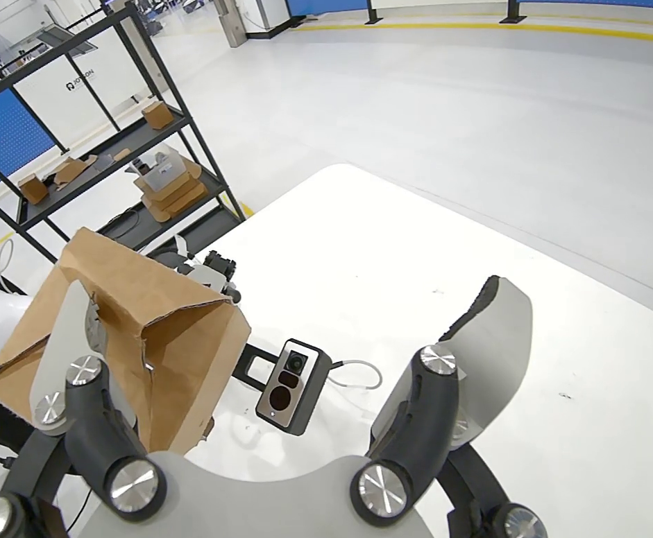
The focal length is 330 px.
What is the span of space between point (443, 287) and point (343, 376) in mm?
183

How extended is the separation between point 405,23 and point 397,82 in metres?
1.21

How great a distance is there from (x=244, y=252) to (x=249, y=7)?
4429 millimetres

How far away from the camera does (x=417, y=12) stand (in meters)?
2.98

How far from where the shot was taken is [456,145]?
1761 millimetres

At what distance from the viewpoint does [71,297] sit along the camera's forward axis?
0.10 m

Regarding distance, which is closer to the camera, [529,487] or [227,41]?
[529,487]

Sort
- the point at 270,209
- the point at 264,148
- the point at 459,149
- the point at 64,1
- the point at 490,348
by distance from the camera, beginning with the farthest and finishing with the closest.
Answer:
1. the point at 64,1
2. the point at 264,148
3. the point at 459,149
4. the point at 270,209
5. the point at 490,348

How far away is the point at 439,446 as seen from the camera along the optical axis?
7.0 centimetres

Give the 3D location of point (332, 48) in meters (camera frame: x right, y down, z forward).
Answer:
(0.036, -2.099, 3.172)

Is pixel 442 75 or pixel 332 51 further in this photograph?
pixel 332 51

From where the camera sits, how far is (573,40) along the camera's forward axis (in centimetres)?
214.2

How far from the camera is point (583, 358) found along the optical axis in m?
0.39

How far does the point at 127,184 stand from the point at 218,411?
2676 millimetres

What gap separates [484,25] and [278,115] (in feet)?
5.60

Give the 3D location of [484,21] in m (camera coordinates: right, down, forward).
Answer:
(1.186, -1.861, 2.604)

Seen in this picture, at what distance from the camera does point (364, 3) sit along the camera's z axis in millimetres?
3198

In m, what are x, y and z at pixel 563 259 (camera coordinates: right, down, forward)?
(0.787, -0.025, 1.224)

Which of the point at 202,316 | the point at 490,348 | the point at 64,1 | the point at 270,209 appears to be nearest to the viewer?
the point at 490,348

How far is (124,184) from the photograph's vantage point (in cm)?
248.9

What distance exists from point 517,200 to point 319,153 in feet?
3.58

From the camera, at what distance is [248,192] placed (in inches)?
76.82

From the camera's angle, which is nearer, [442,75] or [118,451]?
[118,451]
